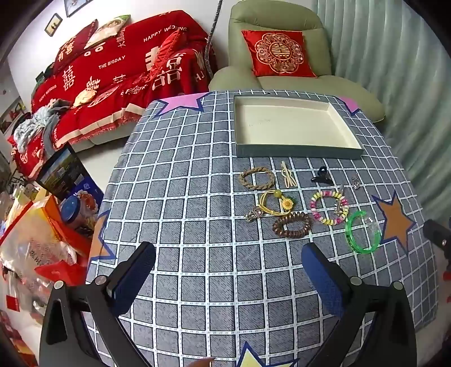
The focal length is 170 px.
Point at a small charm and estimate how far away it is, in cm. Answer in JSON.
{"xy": [256, 213], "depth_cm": 26.5}
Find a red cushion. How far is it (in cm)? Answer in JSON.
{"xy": [279, 54], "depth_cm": 75.7}
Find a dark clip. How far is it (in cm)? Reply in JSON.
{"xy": [323, 177], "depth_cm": 28.2}
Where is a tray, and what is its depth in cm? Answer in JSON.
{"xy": [271, 125], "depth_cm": 37.8}
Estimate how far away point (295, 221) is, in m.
0.253
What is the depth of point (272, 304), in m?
0.193
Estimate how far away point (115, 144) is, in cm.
121.4
